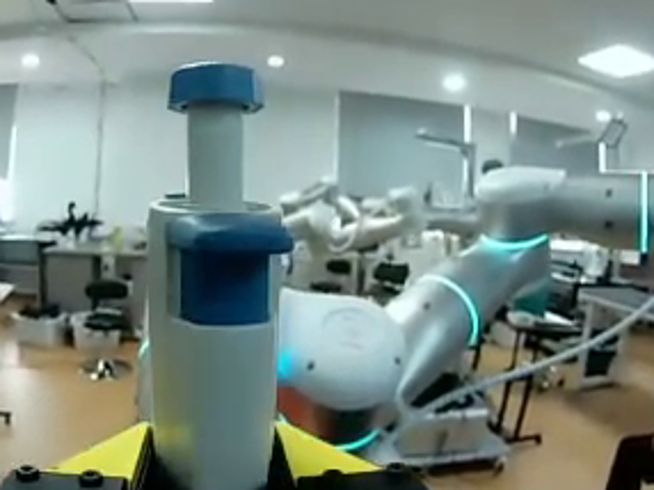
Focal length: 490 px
Can you tell if pixel (17, 305) is more than 30ft away from the camera? Answer yes or no. No.
Depth comparison between pixel (323, 140) and pixel (165, 58): which is farther? Reply in plain English. Pixel (323, 140) is the more distant one.
Who is nearer to the camera, pixel (419, 445) or pixel (133, 69)? Reply in plain English. It's pixel (419, 445).
From the camera, how far is pixel (522, 411)? Reply in plain English. Approximately 8.0ft.
In this photo, does pixel (312, 378) lie less than 3ft from the point the shot was taken from? Answer yes or no. Yes.
